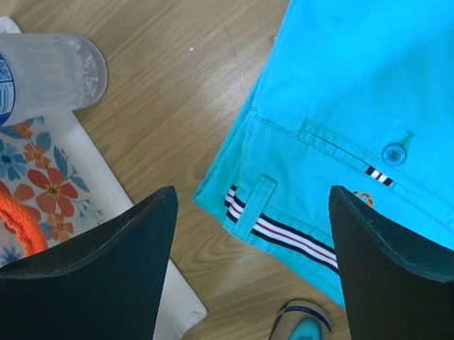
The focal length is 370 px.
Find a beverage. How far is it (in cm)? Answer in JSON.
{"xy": [19, 76], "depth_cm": 24.2}
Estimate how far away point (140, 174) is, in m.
0.347
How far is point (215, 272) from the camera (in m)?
0.354
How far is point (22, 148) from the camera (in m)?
0.293
